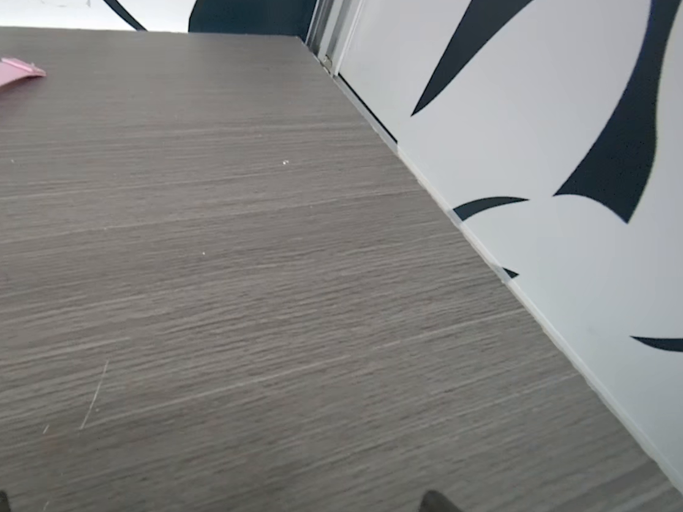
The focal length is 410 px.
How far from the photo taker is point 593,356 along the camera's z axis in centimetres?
33.3

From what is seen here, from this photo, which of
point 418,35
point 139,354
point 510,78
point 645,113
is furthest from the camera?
point 418,35

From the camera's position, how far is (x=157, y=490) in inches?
5.19

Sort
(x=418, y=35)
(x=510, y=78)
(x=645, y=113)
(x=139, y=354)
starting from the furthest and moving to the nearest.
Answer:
(x=418, y=35), (x=510, y=78), (x=645, y=113), (x=139, y=354)

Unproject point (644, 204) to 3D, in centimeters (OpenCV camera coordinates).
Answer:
(16.9, -2.7, 30.9)

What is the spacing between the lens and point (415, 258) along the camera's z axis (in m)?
0.270

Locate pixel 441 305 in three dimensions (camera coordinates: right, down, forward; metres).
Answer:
(0.051, 0.026, 0.252)

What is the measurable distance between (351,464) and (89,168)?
8.00 inches

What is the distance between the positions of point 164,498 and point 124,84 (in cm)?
27.9

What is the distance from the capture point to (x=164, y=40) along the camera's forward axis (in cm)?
35.2

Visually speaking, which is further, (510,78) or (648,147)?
(510,78)

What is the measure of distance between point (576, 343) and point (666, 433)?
0.063 m

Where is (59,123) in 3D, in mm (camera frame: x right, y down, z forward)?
(-182, -83, 234)

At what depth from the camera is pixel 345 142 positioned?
332mm

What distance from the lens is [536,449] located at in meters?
0.213

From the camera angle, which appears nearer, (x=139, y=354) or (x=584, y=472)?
(x=139, y=354)

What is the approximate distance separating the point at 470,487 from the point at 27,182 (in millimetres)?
255

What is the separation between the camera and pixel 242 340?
0.185 m

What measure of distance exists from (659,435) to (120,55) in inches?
17.47

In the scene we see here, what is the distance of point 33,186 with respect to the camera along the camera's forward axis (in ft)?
0.632

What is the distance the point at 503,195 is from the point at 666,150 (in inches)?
3.78

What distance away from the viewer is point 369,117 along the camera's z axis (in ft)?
1.565

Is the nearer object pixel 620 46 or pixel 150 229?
pixel 150 229
